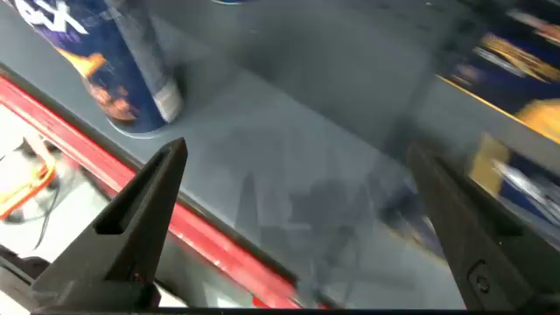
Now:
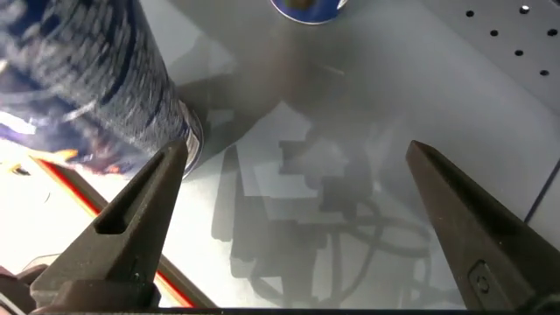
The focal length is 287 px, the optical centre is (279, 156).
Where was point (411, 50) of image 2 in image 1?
[322, 24]
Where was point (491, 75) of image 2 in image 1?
[385, 35]
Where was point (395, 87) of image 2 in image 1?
[312, 48]
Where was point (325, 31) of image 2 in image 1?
[255, 16]
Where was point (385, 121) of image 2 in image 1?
[306, 71]
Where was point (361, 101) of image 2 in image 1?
[287, 60]
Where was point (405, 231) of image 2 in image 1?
[329, 142]
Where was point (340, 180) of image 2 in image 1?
[275, 112]
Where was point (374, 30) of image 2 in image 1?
[292, 13]
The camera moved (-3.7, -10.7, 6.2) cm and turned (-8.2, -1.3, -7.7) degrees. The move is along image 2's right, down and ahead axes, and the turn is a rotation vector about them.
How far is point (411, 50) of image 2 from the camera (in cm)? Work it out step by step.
Same point in image 1: (322, 24)
Lens distortion: small
With the camera's turn undone = (322, 24) rotated by (8.2, 1.3, 7.7) degrees = (354, -22)
Disparity in y = -22 - 50 = -72 px
Pixels from centre = -22 - 156 = -178 px
Depth = (focal length × move down - pixels from centre × move ahead) / disparity = (287 × (-10.7) - (-178) × 6.2) / (-72) = (-3070.9 - (-1103.6)) / (-72) = -1967.3 / (-72) = 27.3 cm
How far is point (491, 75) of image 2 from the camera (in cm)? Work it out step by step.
Same point in image 1: (385, 35)
Lens distortion: small
With the camera's turn undone = (385, 35) rotated by (8.2, 1.3, 7.7) degrees = (420, -1)
Disparity in y = -1 - 75 = -76 px
Pixels from centre = -1 - 156 = -157 px
Depth = (focal length × move down - pixels from centre × move ahead) / disparity = (287 × (-10.7) - (-157) × 6.2) / (-76) = (-3070.9 - (-973.4)) / (-76) = -2097.5 / (-76) = 27.6 cm
